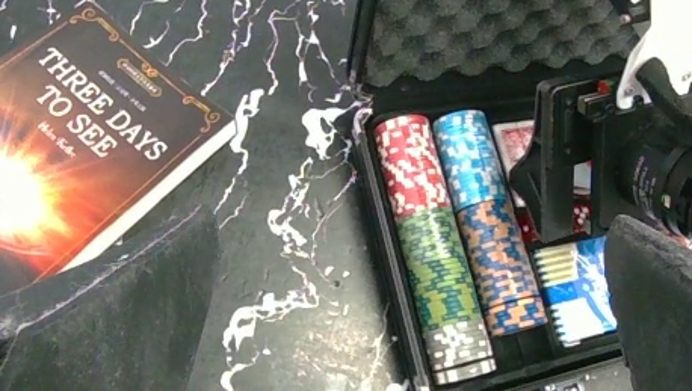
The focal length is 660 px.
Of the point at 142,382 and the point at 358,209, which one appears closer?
the point at 142,382

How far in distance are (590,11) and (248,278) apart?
0.298 meters

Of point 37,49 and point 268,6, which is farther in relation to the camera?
point 268,6

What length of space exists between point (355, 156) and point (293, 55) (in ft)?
0.306

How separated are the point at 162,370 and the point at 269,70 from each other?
38.7 cm

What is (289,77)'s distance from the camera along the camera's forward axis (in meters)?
0.490

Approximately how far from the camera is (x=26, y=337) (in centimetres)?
8.4

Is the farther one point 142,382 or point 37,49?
point 37,49

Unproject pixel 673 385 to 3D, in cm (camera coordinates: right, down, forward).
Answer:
(5.5, 3.2, 10.6)

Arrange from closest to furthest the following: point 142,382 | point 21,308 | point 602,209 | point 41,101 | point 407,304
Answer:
point 21,308, point 142,382, point 602,209, point 407,304, point 41,101

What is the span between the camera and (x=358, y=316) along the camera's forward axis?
440 millimetres

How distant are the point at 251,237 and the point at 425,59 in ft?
0.554

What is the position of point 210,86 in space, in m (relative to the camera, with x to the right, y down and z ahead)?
(-0.096, -0.079, 0.478)

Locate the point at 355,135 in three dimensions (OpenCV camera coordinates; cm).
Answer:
(0.8, -4.2, 45.0)

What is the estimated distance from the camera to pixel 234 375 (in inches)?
16.46

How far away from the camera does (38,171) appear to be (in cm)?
42.8

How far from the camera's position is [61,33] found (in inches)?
18.23

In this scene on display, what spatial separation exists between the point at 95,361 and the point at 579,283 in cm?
39.4

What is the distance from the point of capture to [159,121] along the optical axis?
0.448 metres

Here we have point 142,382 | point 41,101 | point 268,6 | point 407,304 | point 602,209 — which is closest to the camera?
point 142,382

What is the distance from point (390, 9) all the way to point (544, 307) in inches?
8.63

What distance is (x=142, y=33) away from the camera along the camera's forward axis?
0.483 m

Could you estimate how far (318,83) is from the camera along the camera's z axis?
1.616 ft
